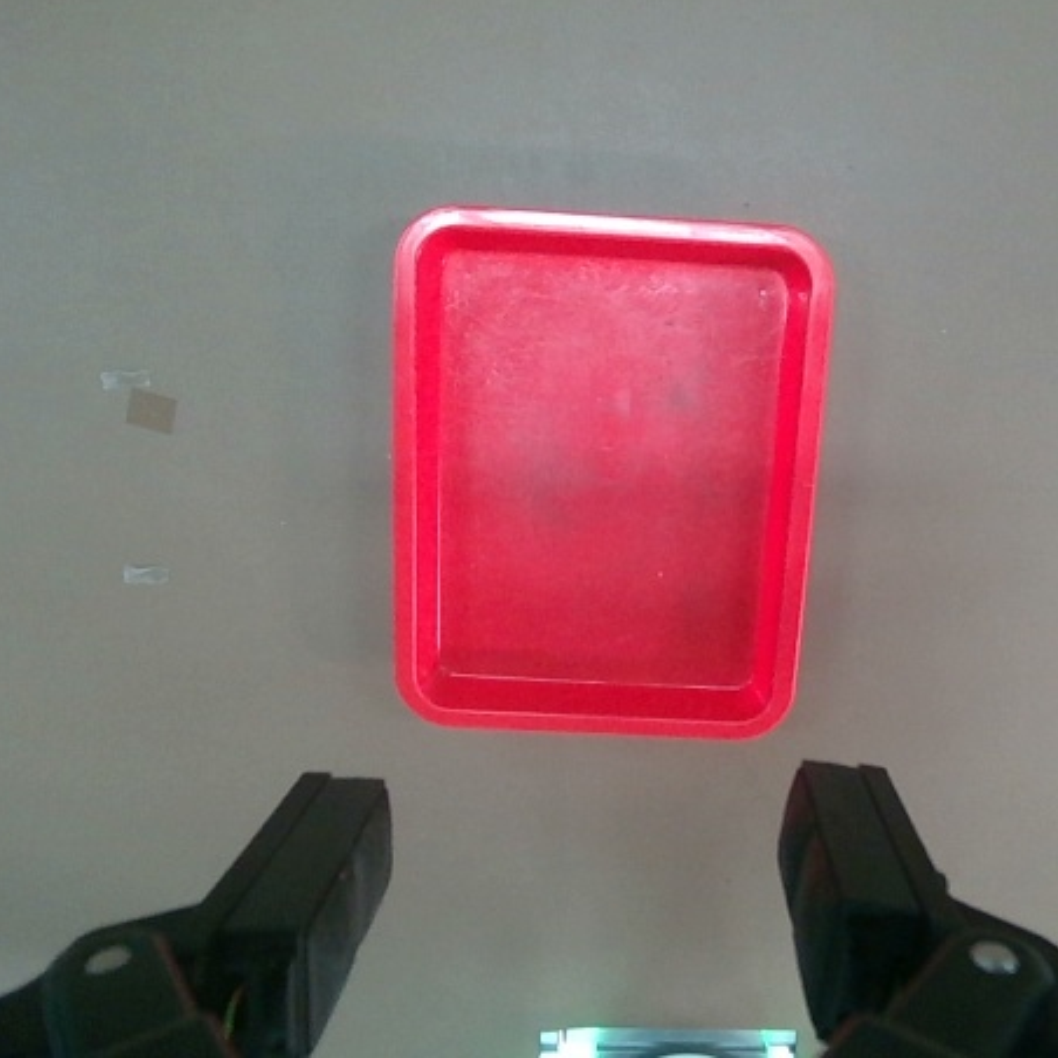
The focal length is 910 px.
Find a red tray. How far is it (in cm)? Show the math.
Pixel: (609, 473)
Endpoints: (591, 731), (617, 219)
Size in the image = √((617 − 591)² + (731 − 219)²) = 513 px
Actual size ≈ 32.7 cm
Depth = focal length × actual size / size in the image = 910 × 32.7 / 513 = 58.0 cm
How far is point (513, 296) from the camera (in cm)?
57.0
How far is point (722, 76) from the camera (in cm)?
54.7
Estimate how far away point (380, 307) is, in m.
0.572
